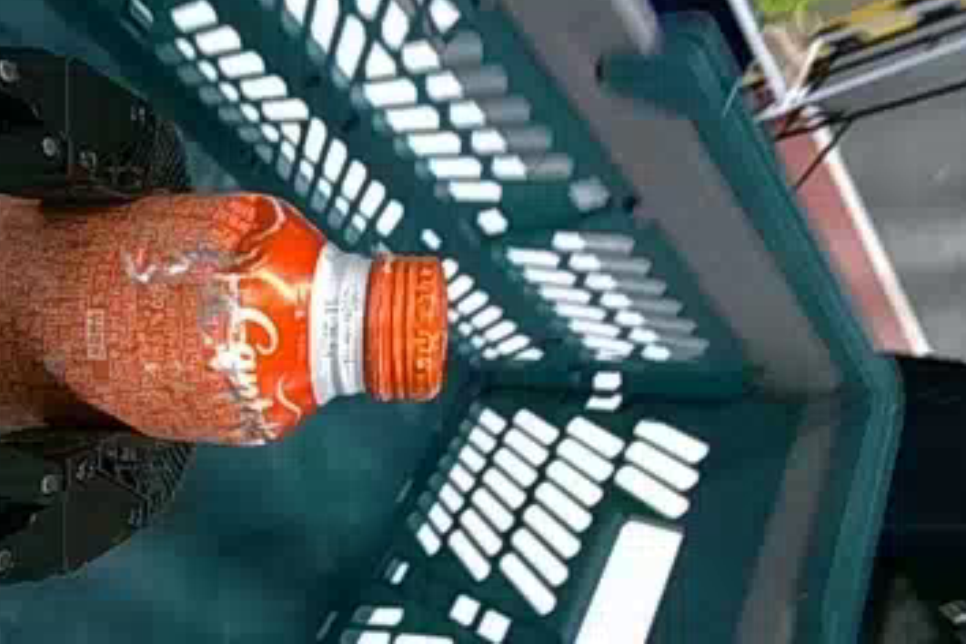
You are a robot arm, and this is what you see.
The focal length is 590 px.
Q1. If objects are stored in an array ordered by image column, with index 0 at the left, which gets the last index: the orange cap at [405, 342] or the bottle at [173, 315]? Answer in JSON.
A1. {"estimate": "the orange cap"}

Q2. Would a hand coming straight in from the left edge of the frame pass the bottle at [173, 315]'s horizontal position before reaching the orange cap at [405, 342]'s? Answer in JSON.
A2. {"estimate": "yes"}

